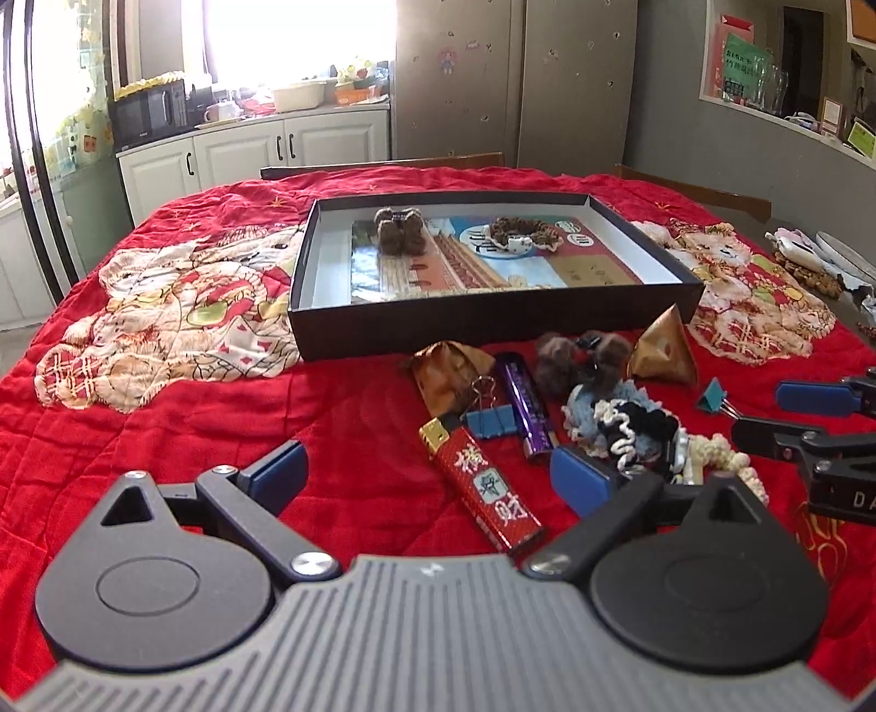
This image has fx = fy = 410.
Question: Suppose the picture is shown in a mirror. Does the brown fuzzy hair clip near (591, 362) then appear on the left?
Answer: yes

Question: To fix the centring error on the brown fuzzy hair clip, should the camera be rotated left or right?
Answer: right

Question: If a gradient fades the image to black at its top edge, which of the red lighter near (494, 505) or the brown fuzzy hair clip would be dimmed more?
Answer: the brown fuzzy hair clip

